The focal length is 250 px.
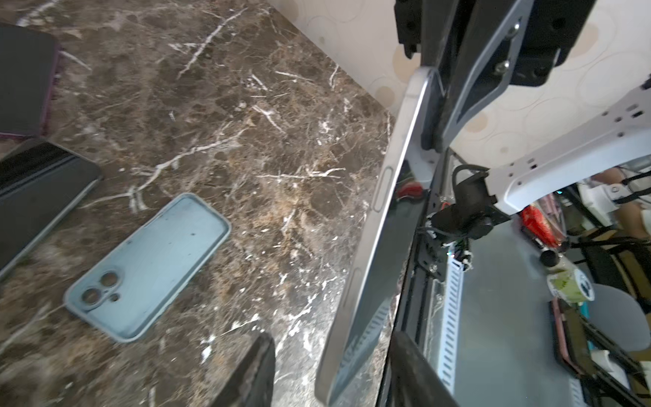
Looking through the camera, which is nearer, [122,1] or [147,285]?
[147,285]

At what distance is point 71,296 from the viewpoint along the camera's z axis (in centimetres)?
23.9

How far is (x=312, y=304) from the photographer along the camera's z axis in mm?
343

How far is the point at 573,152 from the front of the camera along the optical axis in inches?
12.04

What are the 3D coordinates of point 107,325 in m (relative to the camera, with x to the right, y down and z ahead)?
(-0.206, 0.109, 0.244)

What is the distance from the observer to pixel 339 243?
0.404 meters

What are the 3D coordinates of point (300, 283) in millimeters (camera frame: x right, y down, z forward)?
(-34, 103, 348)

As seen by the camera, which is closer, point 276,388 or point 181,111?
point 276,388

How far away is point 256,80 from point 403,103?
0.441 m

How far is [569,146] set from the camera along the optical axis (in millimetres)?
312

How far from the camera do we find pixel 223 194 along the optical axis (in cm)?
35.0

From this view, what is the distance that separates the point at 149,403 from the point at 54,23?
455 millimetres

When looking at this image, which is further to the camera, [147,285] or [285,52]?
[285,52]

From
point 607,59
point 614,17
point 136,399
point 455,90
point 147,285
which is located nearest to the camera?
point 455,90

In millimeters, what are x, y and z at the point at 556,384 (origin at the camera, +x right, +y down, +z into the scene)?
(478, 351, 502)

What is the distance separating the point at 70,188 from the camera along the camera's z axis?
0.271 metres

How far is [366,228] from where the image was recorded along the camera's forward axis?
4.02 inches

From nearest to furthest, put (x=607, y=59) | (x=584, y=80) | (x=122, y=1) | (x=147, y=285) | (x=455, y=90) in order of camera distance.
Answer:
1. (x=455, y=90)
2. (x=147, y=285)
3. (x=122, y=1)
4. (x=607, y=59)
5. (x=584, y=80)

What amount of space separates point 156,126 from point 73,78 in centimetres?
10.3

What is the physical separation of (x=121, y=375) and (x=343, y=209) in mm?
328

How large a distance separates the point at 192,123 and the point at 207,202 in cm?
12.2

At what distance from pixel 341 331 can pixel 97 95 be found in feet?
1.360

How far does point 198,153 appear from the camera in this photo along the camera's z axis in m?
0.359
